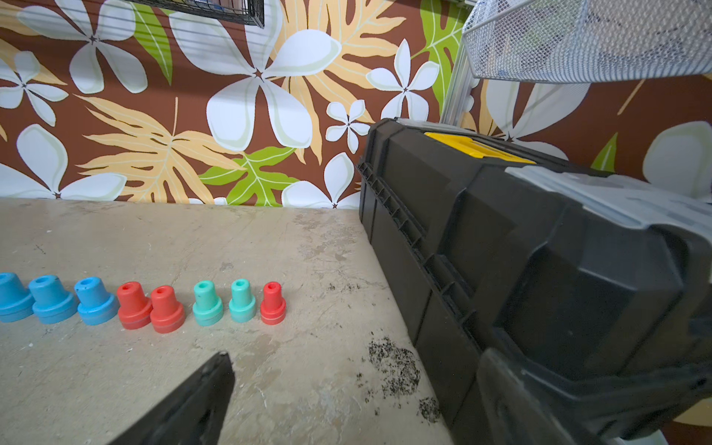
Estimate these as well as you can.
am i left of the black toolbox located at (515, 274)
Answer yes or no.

Yes

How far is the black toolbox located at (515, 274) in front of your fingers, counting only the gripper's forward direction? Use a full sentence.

The forward distance from the fingertips along the tool axis to the black toolbox located at (515, 274) is 45 millimeters.

